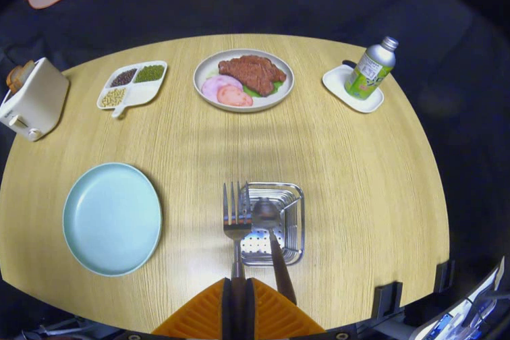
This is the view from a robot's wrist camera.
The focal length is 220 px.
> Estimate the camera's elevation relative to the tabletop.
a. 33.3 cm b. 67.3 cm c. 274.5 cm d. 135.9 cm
a
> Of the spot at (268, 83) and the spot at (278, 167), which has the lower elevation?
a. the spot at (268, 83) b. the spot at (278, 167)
b
